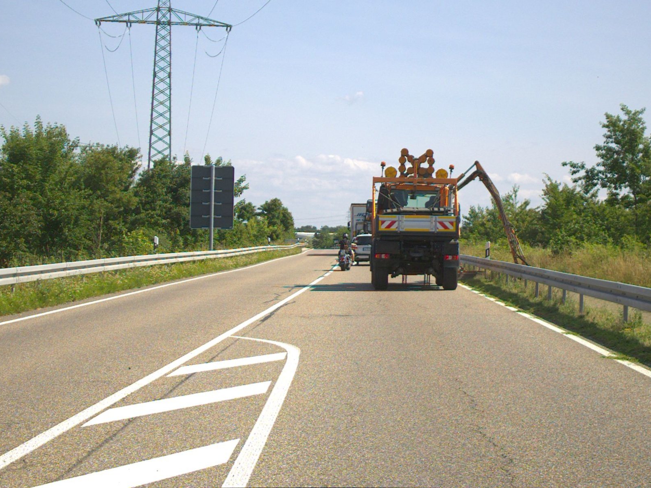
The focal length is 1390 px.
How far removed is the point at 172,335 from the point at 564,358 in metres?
5.94

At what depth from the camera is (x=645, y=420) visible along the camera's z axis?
1139 centimetres

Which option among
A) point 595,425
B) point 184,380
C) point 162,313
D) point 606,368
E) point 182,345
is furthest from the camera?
point 162,313

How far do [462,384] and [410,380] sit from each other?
0.68 meters

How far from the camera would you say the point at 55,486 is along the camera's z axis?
8168mm

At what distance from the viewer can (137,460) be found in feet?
30.2

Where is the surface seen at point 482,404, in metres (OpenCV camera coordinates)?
(1.38, 1.40, 12.29)

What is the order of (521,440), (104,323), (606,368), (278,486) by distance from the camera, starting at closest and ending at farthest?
(278,486), (521,440), (606,368), (104,323)

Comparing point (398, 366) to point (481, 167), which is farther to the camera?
point (481, 167)

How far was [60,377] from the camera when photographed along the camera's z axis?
14083mm

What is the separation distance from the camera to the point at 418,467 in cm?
901

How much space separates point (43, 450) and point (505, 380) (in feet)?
19.7

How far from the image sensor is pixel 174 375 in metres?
14.4

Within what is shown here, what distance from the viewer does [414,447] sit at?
9795 millimetres

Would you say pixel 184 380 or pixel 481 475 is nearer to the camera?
pixel 481 475

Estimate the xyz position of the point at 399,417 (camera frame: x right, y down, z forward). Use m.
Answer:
(0.60, 1.40, 11.32)

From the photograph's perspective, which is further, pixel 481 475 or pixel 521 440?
pixel 521 440

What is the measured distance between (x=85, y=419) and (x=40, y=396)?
161 centimetres

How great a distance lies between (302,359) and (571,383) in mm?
3636

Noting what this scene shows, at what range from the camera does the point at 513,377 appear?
14.6 meters

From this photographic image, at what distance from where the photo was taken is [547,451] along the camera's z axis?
9742 millimetres

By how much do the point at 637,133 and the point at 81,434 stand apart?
4823 cm

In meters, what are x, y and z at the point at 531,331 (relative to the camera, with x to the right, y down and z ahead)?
(3.13, 1.32, 21.21)
